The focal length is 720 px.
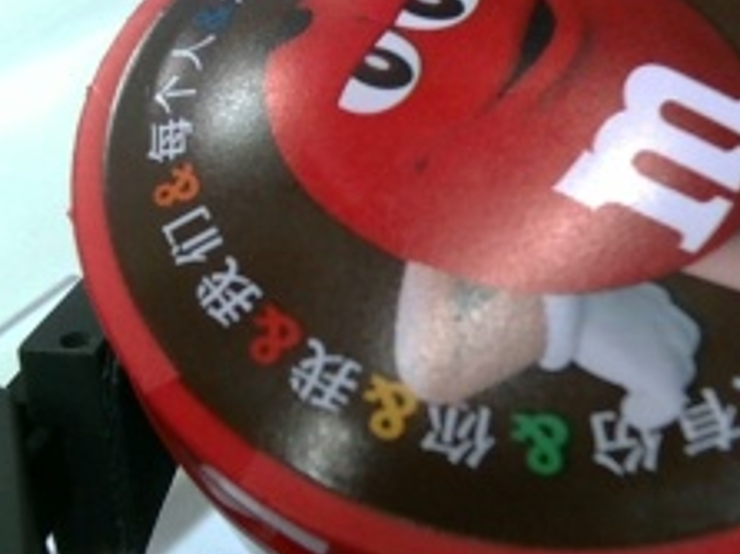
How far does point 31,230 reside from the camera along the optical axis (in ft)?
0.75

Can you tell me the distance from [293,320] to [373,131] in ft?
0.07

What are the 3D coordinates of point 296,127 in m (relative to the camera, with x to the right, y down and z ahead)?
(-0.008, -0.016, 0.075)

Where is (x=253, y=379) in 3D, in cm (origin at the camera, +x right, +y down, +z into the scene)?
(-1.0, 0.9, 6.3)

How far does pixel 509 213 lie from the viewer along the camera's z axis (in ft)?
0.23

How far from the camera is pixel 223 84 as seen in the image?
0.08m

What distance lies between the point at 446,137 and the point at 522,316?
21 mm

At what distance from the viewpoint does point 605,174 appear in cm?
7.2

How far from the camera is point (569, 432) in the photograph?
0.06m

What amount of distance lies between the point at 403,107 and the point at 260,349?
3.0 cm

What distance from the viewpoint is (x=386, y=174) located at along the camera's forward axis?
72mm

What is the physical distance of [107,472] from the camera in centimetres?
8.1

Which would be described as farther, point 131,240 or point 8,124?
point 8,124

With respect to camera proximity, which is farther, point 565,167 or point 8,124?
point 8,124

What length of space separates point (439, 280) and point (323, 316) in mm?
11

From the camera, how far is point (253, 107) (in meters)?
0.08

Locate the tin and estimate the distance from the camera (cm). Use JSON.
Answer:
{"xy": [532, 187], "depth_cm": 7.1}

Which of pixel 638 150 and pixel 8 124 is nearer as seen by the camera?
pixel 638 150
